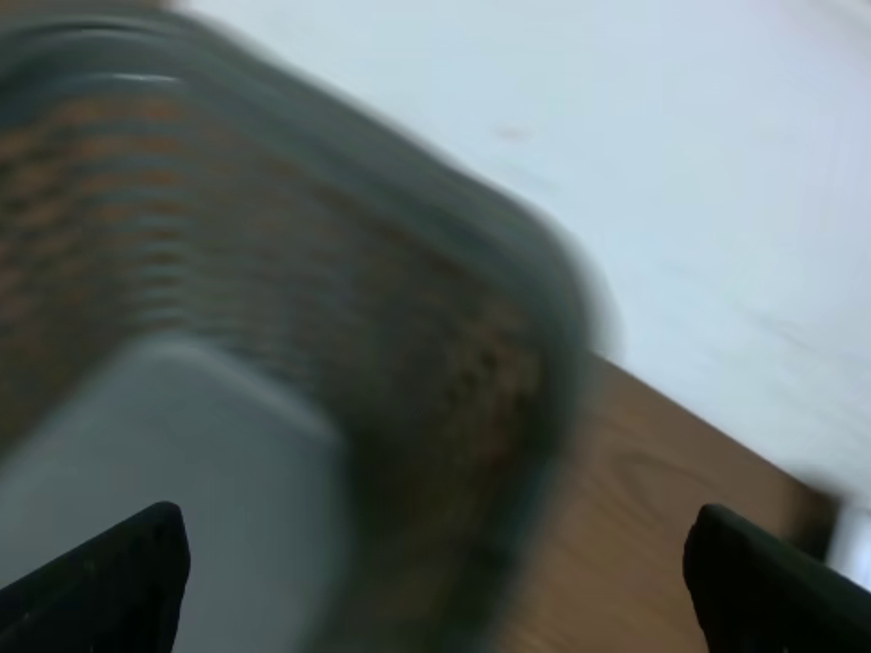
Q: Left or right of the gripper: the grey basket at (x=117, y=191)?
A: Left for the grey basket at (x=117, y=191).
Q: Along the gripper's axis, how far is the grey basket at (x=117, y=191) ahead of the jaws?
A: I'd say 10.5 in.
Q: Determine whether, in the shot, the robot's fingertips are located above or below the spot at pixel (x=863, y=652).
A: In the shot, the robot's fingertips are above the spot at pixel (x=863, y=652).
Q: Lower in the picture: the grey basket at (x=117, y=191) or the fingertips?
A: In the picture, the fingertips appear lower than the grey basket at (x=117, y=191).
